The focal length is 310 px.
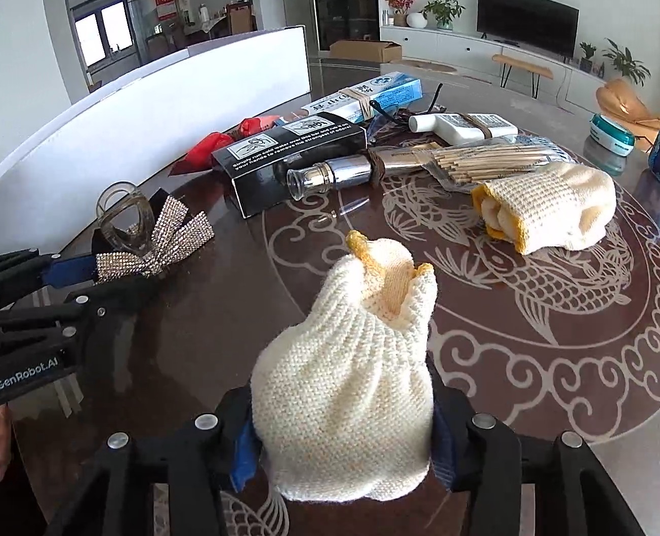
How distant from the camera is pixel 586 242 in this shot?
15.3cm

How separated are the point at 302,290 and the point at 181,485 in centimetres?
11.8

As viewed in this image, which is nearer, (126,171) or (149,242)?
(149,242)

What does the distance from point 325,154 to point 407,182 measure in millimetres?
63

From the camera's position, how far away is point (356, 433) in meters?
0.073

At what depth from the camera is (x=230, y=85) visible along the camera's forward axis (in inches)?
11.57

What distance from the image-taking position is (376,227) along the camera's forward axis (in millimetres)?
188

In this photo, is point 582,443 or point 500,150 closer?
point 582,443

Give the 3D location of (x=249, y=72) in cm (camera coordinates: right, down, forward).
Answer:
(-9.5, -23.0, 30.4)

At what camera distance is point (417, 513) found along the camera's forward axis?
8.6 cm

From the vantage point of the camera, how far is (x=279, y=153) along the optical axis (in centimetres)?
19.5

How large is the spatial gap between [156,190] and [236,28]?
4.493 m

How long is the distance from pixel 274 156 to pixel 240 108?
18.6 centimetres

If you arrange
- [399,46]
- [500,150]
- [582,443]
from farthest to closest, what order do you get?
[399,46]
[500,150]
[582,443]

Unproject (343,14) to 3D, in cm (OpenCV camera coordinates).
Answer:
(11.2, -280.6, 259.6)

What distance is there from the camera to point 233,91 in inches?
11.87

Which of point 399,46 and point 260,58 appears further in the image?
point 399,46

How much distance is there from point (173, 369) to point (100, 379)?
53 millimetres

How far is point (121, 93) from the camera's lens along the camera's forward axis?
0.668 feet

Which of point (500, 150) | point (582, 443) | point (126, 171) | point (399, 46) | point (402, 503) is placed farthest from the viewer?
point (399, 46)

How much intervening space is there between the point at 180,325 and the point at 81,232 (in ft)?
0.639

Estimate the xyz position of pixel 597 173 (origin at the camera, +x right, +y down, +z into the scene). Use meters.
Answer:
(0.180, -0.067, 0.145)

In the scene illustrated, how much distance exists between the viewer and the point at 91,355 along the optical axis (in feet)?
0.470
